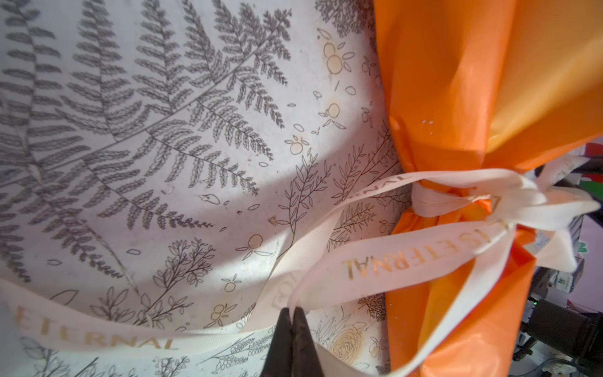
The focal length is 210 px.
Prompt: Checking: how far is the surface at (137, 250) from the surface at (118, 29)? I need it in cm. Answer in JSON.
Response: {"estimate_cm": 8}

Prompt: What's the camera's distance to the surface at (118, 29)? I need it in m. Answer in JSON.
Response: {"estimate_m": 0.08}

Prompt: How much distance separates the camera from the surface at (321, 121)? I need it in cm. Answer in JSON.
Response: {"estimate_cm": 13}

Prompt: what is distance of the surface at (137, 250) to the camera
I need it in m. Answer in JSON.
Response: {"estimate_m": 0.10}

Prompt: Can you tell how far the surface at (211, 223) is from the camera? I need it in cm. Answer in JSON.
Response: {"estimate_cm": 11}

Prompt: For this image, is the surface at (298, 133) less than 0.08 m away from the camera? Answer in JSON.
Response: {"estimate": false}

